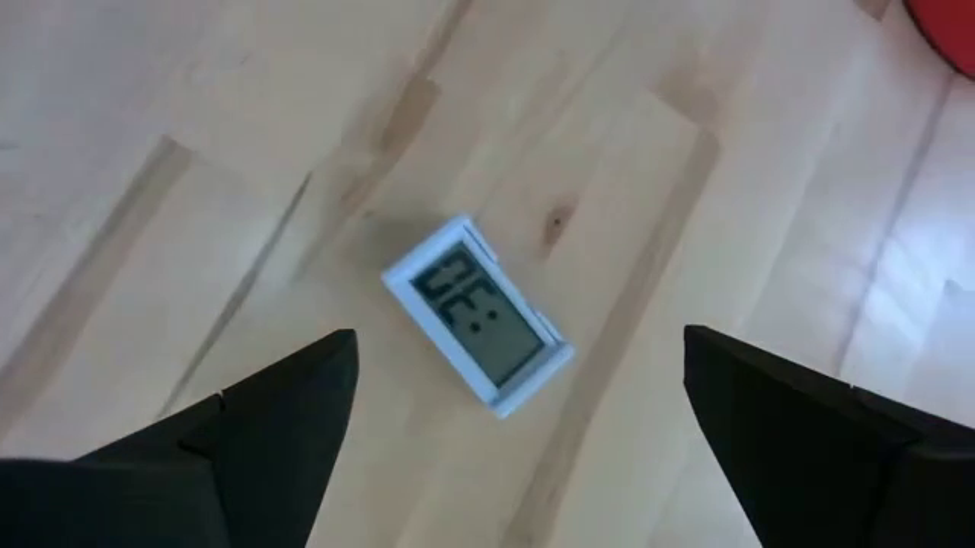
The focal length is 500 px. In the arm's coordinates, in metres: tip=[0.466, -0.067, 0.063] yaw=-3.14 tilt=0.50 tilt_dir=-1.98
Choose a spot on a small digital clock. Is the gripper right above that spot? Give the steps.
Small digital clock: pixel (498, 341)
Going straight down, the gripper lands at: (479, 341)
Gap right in the picture ≈ 0.007 m
Gap up in the picture ≈ 0.000 m
Picture right, in the arm's axes = (cos(yaw), sin(yaw)) = (cos(-3.14), sin(-3.14)) = (-1.000, -0.002)
Picture up, in the arm's axes = (-sin(yaw), cos(yaw)) = (0.002, -1.000)
Move = gap right × picture right + gap up × picture up = 0.007 × (-1.000, -0.002) + 0.000 × (0.002, -1.000) = (-0.007, 0.000) m
Goal = tip + move = (0.466, -0.067) + (-0.007, 0.000) = (0.459, -0.067) m
Length of the move = √((-0.007)² + 0.000²) = 0.007 m
Lined up (within 0.02 m)? 0.007 < 0.02, so yes
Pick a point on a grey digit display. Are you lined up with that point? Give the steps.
Grey digit display: pixel (476, 311)
Going straight down, the gripper lands at: (479, 341)
Gap right in the picture ≈ -0.001 m
Gap up in the picture ≈ 0.010 m
Picture right, in the arm's axes = (cos(yaw), sin(yaw)) = (cos(-3.14), sin(-3.14)) = (-1.000, -0.002)
Picture up, in the arm's axes = (-sin(yaw), cos(yaw)) = (0.002, -1.000)
Move = gap right × picture right + gap up × picture up = -0.001 × (-1.000, -0.002) + 0.010 × (0.002, -1.000) = (0.001, -0.010) m
Goal = tip + move = (0.466, -0.067) + (0.001, -0.010) = (0.467, -0.077) m
Length of the move = √(0.001² + (-0.010)²) = 0.010 m
Lined up (within 0.02 m)? 0.010 < 0.02, so yes
